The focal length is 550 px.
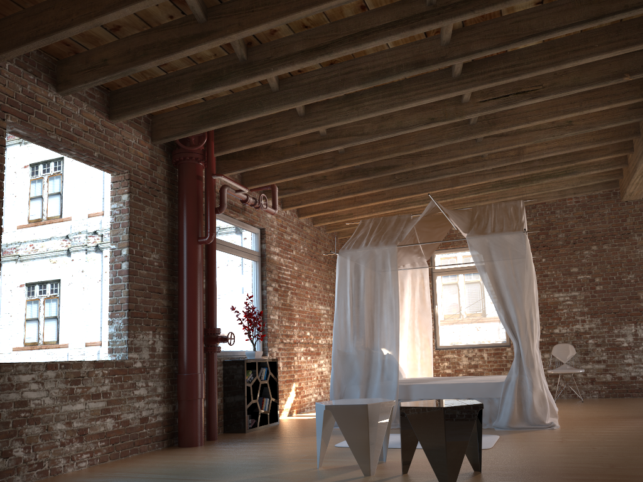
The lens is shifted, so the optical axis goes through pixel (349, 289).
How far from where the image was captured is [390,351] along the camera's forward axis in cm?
641

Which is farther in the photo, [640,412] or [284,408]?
[284,408]

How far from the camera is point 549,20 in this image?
4.42 metres

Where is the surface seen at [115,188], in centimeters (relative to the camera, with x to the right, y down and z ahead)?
(-228, -97, 538)

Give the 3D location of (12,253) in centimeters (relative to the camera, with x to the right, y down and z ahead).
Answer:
(-1243, -129, 2043)

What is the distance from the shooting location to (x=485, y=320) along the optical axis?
31.7ft

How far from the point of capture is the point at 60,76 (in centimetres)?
458

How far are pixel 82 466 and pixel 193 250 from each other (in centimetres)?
229

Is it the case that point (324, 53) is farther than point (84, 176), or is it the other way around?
point (84, 176)

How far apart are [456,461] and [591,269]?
6.71m

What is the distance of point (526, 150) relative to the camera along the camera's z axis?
7263 millimetres

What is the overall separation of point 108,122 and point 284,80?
1.68 metres

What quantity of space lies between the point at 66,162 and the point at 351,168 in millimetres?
16462

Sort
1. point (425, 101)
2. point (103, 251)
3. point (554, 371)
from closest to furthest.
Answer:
point (425, 101) < point (554, 371) < point (103, 251)

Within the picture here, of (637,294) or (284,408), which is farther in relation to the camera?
(637,294)

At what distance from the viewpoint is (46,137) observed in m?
4.51

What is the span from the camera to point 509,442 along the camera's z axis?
4973mm

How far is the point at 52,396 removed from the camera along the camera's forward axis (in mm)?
4319

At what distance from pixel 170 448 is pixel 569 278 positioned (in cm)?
678

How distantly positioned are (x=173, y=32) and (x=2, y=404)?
3.00 m

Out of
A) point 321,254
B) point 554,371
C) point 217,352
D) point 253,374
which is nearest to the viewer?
point 217,352

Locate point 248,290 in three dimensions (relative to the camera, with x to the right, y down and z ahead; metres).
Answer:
(-1.36, 0.02, 7.47)

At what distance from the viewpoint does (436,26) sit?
4.18 metres
